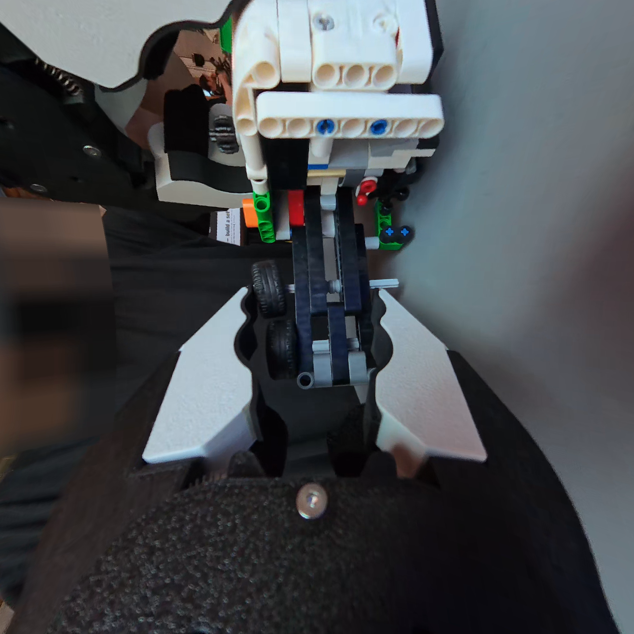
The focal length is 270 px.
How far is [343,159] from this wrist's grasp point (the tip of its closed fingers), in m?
0.068

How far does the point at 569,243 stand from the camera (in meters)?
0.076

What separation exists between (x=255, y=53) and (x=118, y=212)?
1.310ft

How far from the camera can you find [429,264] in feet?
0.442

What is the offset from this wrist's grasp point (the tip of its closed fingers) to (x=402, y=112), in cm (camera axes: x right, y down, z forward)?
(2.5, -4.3, -7.6)

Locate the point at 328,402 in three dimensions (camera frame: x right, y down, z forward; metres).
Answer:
(0.014, 0.100, 0.311)

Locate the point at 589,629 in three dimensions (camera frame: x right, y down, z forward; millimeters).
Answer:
(40, 46, 39)

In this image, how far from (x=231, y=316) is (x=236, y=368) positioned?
0.100ft

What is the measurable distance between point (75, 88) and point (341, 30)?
0.092 meters

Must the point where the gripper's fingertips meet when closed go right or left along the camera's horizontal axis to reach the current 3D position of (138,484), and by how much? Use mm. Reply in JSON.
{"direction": "left", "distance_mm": 36}

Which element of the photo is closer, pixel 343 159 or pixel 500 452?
pixel 500 452

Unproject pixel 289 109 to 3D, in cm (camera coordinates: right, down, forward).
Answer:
(-0.7, -5.7, 7.3)

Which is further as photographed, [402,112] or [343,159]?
[343,159]

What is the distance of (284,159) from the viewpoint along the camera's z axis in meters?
0.100

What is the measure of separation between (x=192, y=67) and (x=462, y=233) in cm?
359.8

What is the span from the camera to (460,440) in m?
0.063

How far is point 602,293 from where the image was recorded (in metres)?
0.071

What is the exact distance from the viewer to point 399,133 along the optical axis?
82 mm

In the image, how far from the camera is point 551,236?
8.1 centimetres

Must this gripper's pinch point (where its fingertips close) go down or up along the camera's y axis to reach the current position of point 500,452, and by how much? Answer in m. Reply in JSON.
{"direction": "down", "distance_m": 0.046}

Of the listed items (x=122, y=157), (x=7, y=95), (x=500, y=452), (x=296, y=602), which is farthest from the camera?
(x=122, y=157)

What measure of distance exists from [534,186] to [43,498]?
17.26 inches

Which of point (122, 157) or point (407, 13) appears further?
point (122, 157)

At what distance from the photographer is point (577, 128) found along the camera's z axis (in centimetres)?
7.3

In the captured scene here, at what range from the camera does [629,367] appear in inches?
2.62

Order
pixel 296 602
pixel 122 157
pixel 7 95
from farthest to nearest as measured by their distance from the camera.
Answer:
pixel 122 157 > pixel 7 95 > pixel 296 602
